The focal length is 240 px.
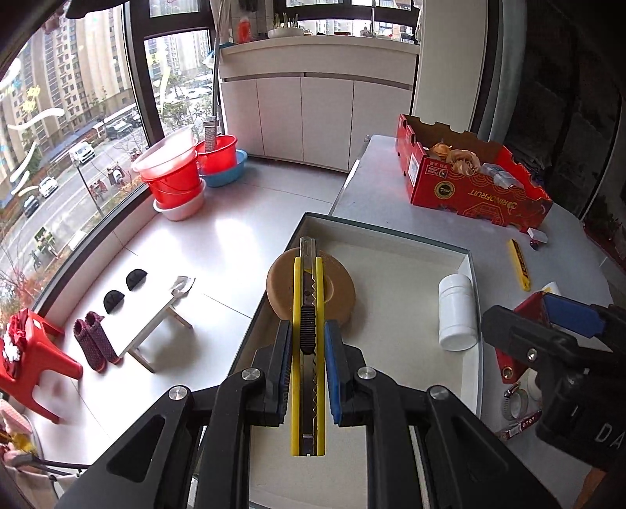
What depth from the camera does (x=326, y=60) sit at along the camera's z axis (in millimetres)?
849

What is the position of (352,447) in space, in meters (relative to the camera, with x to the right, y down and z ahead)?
(0.036, 0.146, 0.152)

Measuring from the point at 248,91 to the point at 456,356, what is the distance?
1555mm

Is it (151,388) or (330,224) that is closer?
(330,224)

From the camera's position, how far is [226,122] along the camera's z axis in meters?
1.372

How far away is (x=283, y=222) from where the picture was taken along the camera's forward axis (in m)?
1.141

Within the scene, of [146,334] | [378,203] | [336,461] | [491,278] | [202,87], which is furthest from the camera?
[202,87]

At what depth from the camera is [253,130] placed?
1.347 m

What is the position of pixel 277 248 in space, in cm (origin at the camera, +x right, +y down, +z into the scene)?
(-12.7, -8.3, 103.5)

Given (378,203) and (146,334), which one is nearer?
(378,203)

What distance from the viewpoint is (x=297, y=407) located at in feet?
0.319

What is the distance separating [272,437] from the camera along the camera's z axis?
0.519 ft

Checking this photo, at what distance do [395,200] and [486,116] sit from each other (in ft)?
2.680

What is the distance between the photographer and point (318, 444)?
0.088m

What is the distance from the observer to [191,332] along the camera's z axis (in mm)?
788

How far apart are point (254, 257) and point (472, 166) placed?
0.860 m

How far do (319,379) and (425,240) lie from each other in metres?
0.215

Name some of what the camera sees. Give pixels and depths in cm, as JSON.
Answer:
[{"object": "yellow utility knife", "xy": [308, 313], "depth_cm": 12.5}, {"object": "shallow white tray", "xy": [395, 243], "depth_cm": 27.0}, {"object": "white bottle", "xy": [456, 311], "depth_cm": 18.7}, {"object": "brown tape roll", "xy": [340, 290], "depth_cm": 22.1}]
